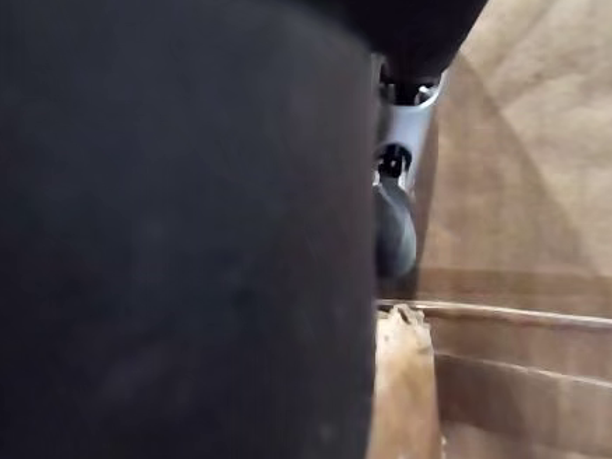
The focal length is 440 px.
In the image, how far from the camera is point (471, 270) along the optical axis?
174mm

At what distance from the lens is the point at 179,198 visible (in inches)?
2.08

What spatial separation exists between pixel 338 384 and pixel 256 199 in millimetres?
33

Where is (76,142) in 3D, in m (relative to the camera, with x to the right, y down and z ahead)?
(-0.023, -0.009, 0.043)

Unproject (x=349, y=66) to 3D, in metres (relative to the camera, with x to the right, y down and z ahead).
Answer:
(0.007, -0.028, 0.078)

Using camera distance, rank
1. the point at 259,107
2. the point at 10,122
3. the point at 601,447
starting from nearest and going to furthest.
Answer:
the point at 10,122
the point at 259,107
the point at 601,447

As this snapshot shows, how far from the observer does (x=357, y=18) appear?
0.077 m

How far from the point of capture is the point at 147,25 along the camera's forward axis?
4.8cm

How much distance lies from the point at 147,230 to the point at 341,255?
3.6 cm

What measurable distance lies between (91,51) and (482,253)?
159mm

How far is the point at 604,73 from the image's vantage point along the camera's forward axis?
163 millimetres

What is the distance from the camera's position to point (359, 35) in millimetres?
79

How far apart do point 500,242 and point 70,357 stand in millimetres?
161

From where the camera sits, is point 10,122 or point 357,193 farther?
point 357,193

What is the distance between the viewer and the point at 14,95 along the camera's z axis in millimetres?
43

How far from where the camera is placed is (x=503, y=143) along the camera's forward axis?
17.4 centimetres

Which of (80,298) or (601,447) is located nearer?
(80,298)

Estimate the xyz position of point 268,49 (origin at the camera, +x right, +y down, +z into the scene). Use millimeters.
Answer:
(-5, -25, 64)

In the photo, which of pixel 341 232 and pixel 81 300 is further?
pixel 341 232

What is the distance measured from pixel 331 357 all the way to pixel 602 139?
0.468 ft

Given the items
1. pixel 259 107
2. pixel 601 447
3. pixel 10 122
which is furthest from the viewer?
pixel 601 447

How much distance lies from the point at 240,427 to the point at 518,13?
18.2 centimetres

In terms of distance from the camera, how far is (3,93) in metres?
0.043
